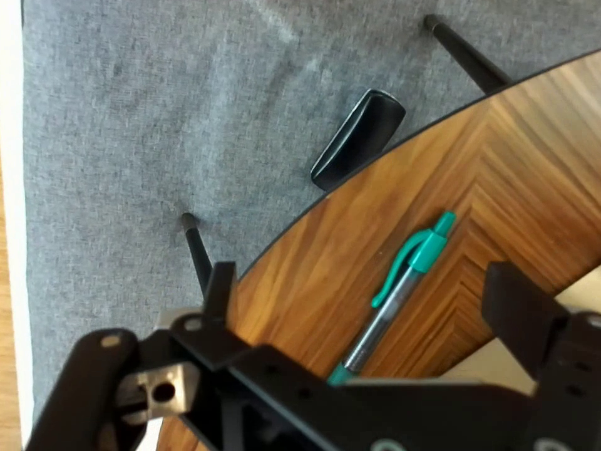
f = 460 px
Euclidean the green pen @ x=386, y=311–point x=539, y=274 (cm) = 7.4
the black case @ x=359, y=139 z distance from camera (cm) = 63.7
point x=76, y=255 to the black case @ x=359, y=139 dist (cm) = 45.8
point x=42, y=250 depth value (cm) = 68.0
farther from lens, the green pen @ x=386, y=311 or point x=198, y=17 = point x=198, y=17
camera depth of point x=539, y=274 (cm) = 22.3
depth reading for point x=229, y=431 (cm) = 9.7
